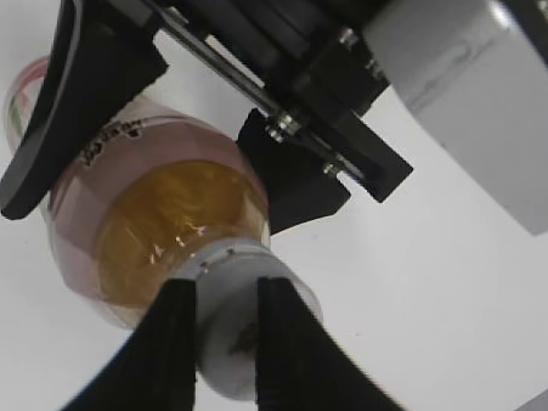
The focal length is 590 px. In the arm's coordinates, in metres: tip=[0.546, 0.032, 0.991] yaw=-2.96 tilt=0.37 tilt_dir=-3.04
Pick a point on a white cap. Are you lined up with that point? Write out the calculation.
White cap: at (233, 336)
Spot straight below the gripper: (228, 328)
Error right in the image ~ -0.001 m
Error up in the image ~ 0.003 m
Image right, in the arm's axes = (cos(yaw), sin(yaw)) = (cos(-2.96), sin(-2.96)) = (-0.984, -0.181)
Image up, in the arm's axes = (-sin(yaw), cos(yaw)) = (0.181, -0.984)
Move = error right * image right + error up * image up = -0.001 * (-0.984, -0.181) + 0.003 * (0.181, -0.984) = (0.002, -0.003) m
Target = tip + move = (0.546, 0.032) + (0.002, -0.003) = (0.548, 0.029) m
Distance to move = sqrt(0.002**2 + (-0.003)**2) = 0.004 m
Lined up (within 0.02 m)? 0.004 < 0.02, so yes
